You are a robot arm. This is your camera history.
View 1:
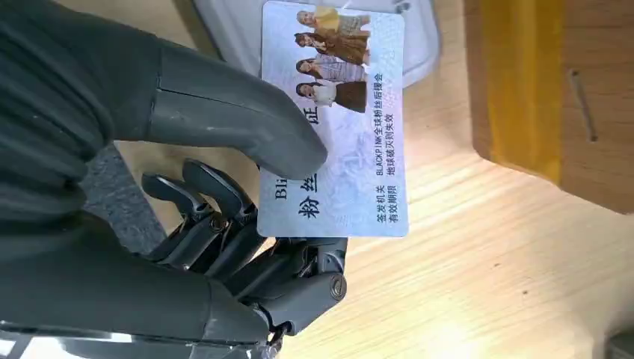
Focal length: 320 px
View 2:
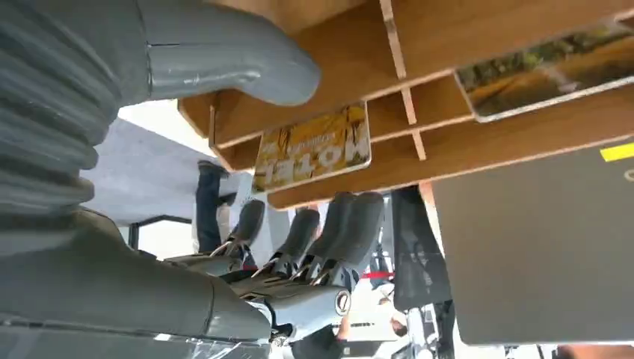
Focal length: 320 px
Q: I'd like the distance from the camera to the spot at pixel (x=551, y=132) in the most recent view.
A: Somewhere near 153 millimeters.
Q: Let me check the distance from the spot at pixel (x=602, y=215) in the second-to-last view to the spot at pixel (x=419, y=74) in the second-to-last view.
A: My estimate is 193 millimeters.
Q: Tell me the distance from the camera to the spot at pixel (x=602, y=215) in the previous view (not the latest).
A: The camera is 250 millimeters from the spot at pixel (x=602, y=215) in the previous view (not the latest).
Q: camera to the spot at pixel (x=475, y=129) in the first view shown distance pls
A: 211 millimeters, roughly.
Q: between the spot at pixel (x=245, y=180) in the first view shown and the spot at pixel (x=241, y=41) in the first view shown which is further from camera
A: Farther: the spot at pixel (x=245, y=180) in the first view shown
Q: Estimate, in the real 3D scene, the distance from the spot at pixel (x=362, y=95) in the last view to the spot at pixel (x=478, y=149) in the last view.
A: 71 millimeters
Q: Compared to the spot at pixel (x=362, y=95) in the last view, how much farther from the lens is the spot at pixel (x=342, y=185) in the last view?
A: About 50 millimeters further away.
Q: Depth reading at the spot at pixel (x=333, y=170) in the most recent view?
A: Its depth is about 127 millimeters.
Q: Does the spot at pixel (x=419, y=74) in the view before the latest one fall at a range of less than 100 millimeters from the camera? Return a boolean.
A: false
